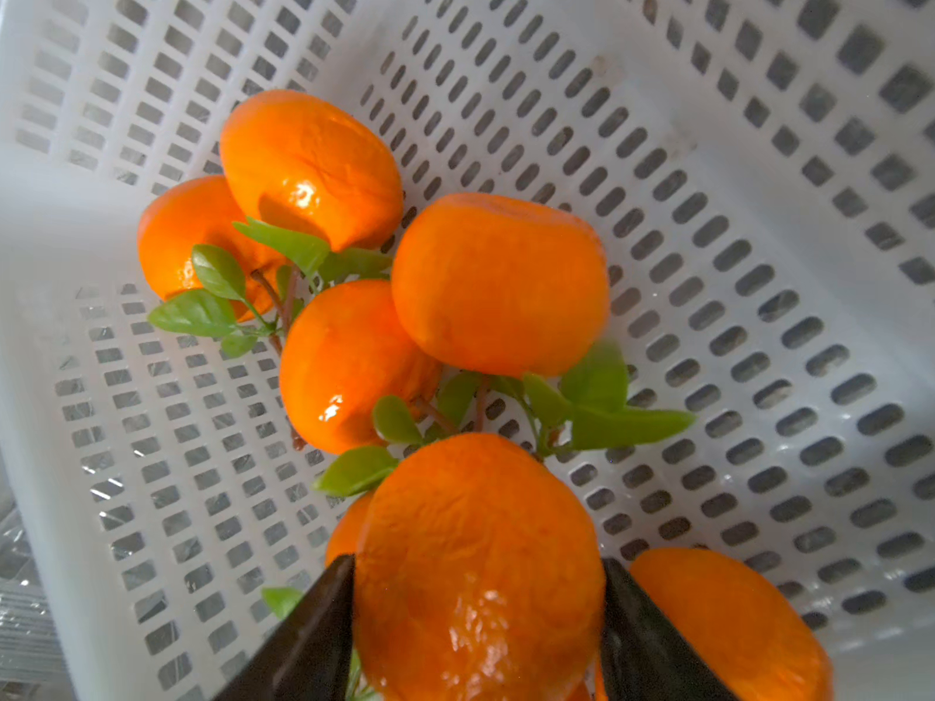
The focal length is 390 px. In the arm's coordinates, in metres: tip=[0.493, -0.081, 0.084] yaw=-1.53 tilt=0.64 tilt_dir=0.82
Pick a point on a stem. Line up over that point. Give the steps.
Stem: at (432, 412)
Going straight down, the gripper lands at: (482, 575)
Gap right in the image ≈ -0.033 m
Gap up in the image ≈ 0.030 m
Image right, in the arm's axes = (cos(yaw), sin(yaw)) = (cos(-1.53), sin(-1.53)) = (0.041, -0.999)
Image up, in the arm's axes = (-sin(yaw), cos(yaw)) = (0.999, 0.041)
Move = gap right × image right + gap up × image up = -0.033 × (0.041, -0.999) + 0.030 × (0.999, 0.041) = (0.029, 0.034) m
Target = tip + move = (0.493, -0.081) + (0.029, 0.034) = (0.522, -0.047) m
Length of the move = √(0.029² + 0.034²) = 0.045 m
Lined up to begin with (within 0.02 m)? 0.045 ≥ 0.02, so no
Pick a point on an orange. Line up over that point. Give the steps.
Orange: at (498, 269)
Going straight down, the gripper lands at: (482, 575)
Gap right in the image ≈ 0.002 m
Gap up in the image ≈ 0.070 m
Image right, in the arm's axes = (cos(yaw), sin(yaw)) = (cos(-1.53), sin(-1.53)) = (0.041, -0.999)
Image up, in the arm's axes = (-sin(yaw), cos(yaw)) = (0.999, 0.041)
Move = gap right × image right + gap up × image up = 0.002 × (0.041, -0.999) + 0.070 × (0.999, 0.041) = (0.070, 0.001) m
Target = tip + move = (0.493, -0.081) + (0.070, 0.001) = (0.563, -0.080) m
Length of the move = √(0.070² + 0.001²) = 0.070 m
Lined up to begin with (within 0.02 m)? 0.070 ≥ 0.02, so no
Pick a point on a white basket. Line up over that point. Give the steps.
White basket: at (806, 159)
Going straight down, the gripper lands at: (482, 575)
Gap right in the image ≈ 0.068 m
Gap up in the image ≈ 0.096 m
Image right, in the arm's axes = (cos(yaw), sin(yaw)) = (cos(-1.53), sin(-1.53)) = (0.041, -0.999)
Image up, in the arm's axes = (-sin(yaw), cos(yaw)) = (0.999, 0.041)
Move = gap right × image right + gap up × image up = 0.068 × (0.041, -0.999) + 0.096 × (0.999, 0.041) = (0.099, -0.064) m
Target = tip + move = (0.493, -0.081) + (0.099, -0.064) = (0.592, -0.145) m
Length of the move = √(0.099² + (-0.064)²) = 0.118 m
Lined up to begin with (within 0.02 m)? 0.118 ≥ 0.02, so no
